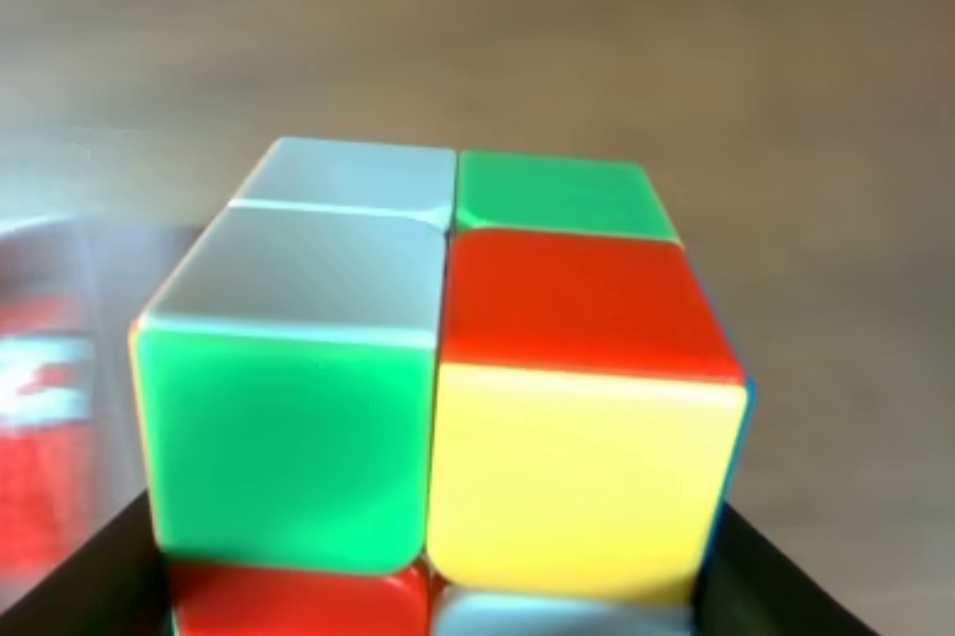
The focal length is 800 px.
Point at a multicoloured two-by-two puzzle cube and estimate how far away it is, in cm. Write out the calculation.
Location: (443, 396)
Edge pixels: (138, 394), (750, 394)
Size in pixels = 750 - 138 = 612 px
Physical size ≈ 5.1 cm
Depth = focal length × physical size / size in pixels = 800 × 5.1 / 612 = 6.7 cm
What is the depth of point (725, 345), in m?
0.069
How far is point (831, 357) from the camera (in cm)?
28.6
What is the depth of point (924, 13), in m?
0.291
